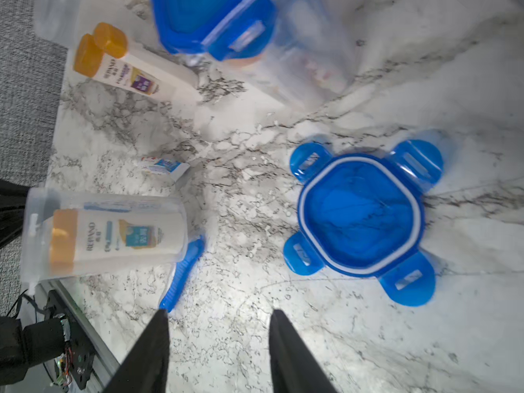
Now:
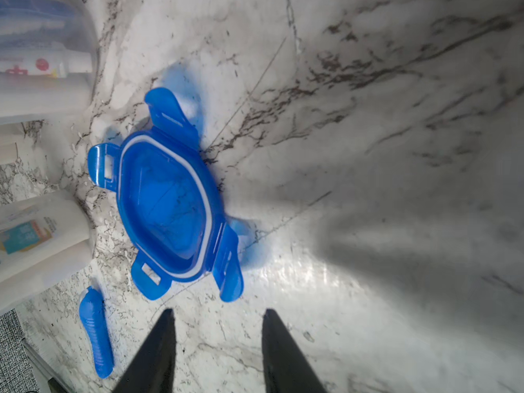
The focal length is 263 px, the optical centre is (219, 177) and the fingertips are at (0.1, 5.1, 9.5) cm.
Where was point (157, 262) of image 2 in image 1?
[321, 249]
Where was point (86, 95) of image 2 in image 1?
[312, 102]
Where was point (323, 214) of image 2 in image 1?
[523, 282]
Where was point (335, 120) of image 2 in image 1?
out of view
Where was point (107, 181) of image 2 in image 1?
[299, 172]
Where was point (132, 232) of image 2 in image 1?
[302, 218]
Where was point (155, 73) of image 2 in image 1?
[406, 125]
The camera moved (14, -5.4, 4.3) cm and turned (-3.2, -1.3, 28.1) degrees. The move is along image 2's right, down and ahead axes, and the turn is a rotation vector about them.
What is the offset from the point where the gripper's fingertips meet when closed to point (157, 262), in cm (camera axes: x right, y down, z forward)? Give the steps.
Same point in image 1: (321, 249)
Lens distortion: small
With the camera's turn undone = (321, 249) rotated by (3.2, 1.3, -28.1) degrees = (345, 177)
Shift in x = 345 − 157 = 188 px
Pixels from centre = 345 − 219 = 126 px
Depth = (focal length × move right − pixels from centre × move ahead) / shift = (263 × 14 − 126 × 4.3) / 188 = (3682 − 541.8) / 188 = 3140.2 / 188 = 16.7 cm
Right of the camera ≈ -4.0 cm
Down from the camera ≈ 5.1 cm
From the fingertips = (right, down, depth) − fingertips = (-4.0, 5.1, 16.7) − (0.1, 5.1, 9.5) = (-4.1, 0.0, 7.2) cm
Between the fingers? no
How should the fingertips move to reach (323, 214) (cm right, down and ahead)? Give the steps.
Same point in image 1: (523, 282)
Lens distortion: small
With the camera's turn undone = (523, 282) rotated by (3.2, 1.3, -28.1) degrees = (546, 109)
Shift in x = 546 − 323 = 223 px
Pixels from centre = 546 − 219 = 327 px
Depth = (focal length × move right − pixels from centre × move ahead) / shift = (263 × 14 − 327 × 4.3) / 223 = (3682 − 1406.1) / 223 = 2275.9 / 223 = 10.2 cm
Right of the camera = (x − centre x) × depth / focal length = (323 − 219) × 10.2 / 263 = 4.0 cm
Down from the camera = (y − centre y) × depth / focal length = (214 − 177) × 10.2 / 263 = 1.4 cm
From the fingertips = (right, down, depth) − fingertips = (4.0, 1.4, 10.2) − (0.1, 5.1, 9.5) = (3.9, -3.7, 0.7) cm
Between the fingers? no
